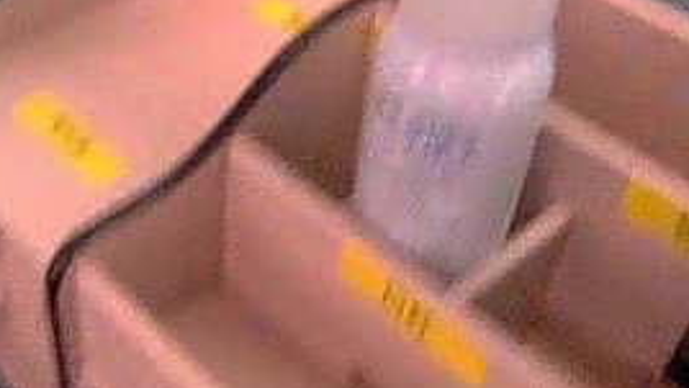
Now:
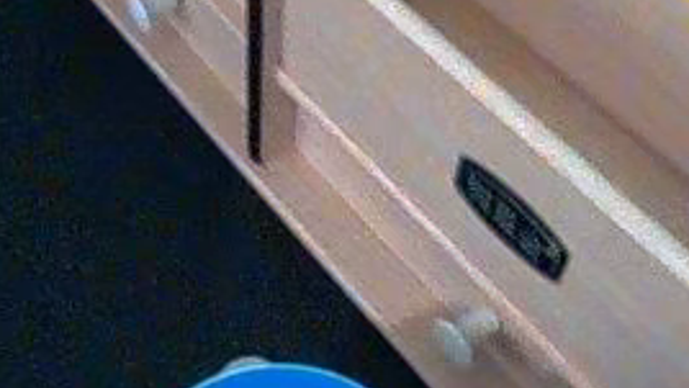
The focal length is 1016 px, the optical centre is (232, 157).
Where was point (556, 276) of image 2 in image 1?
out of view
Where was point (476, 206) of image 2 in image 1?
out of view
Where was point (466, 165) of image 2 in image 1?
out of view
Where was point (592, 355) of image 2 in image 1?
out of view
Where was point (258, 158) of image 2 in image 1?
out of view
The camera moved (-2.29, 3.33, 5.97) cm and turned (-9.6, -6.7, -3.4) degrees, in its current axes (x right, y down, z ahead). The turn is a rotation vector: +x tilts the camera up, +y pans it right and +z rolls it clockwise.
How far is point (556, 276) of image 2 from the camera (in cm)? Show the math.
Same point in image 1: out of view, so can't triangulate
Depth ≈ 19.8 cm
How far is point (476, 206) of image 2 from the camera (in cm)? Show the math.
Same point in image 1: out of view, so can't triangulate
Depth ≈ 21.1 cm
